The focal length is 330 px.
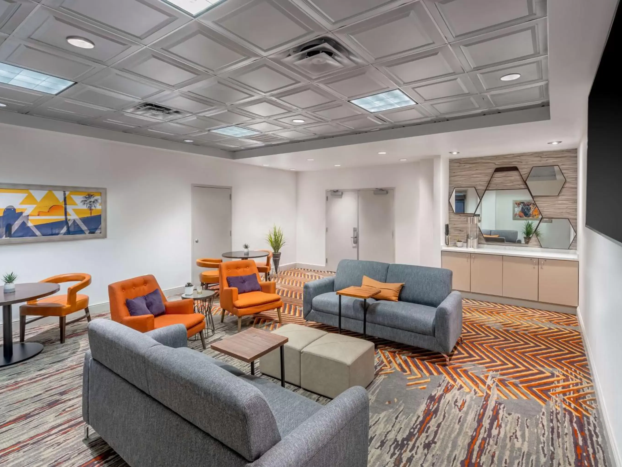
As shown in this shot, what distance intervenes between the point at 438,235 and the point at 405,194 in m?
1.51

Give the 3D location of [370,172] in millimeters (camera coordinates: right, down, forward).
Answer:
(1476, -1516, 8289)

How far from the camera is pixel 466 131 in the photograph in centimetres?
468

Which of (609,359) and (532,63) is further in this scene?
(532,63)

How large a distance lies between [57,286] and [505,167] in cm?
746

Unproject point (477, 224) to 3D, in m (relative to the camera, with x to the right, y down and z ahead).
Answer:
(3.36, -0.19, 6.71)

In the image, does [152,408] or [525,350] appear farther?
[525,350]

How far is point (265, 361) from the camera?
3329mm

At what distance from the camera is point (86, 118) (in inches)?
187

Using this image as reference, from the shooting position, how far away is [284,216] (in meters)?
9.31

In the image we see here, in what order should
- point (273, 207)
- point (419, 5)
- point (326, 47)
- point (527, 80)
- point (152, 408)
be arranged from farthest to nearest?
point (273, 207)
point (527, 80)
point (326, 47)
point (419, 5)
point (152, 408)

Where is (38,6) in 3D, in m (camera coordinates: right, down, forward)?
(-1.79, -1.49, 2.22)

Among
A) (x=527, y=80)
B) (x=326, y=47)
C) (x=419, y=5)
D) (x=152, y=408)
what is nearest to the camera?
(x=152, y=408)

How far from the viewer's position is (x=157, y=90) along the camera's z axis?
12.1 ft

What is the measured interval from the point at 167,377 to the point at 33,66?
322 cm

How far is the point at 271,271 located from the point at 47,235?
4908mm

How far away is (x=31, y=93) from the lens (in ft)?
12.4

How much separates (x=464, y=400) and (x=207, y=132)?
5.19m

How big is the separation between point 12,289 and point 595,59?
5948 millimetres

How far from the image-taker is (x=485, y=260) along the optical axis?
238 inches

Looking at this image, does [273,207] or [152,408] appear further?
[273,207]

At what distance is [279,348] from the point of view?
2894 millimetres

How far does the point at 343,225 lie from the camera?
28.9 feet
